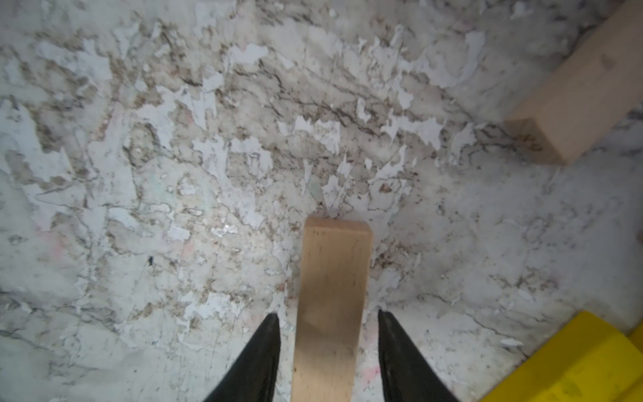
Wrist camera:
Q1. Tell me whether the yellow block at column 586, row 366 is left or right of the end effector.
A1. Right!

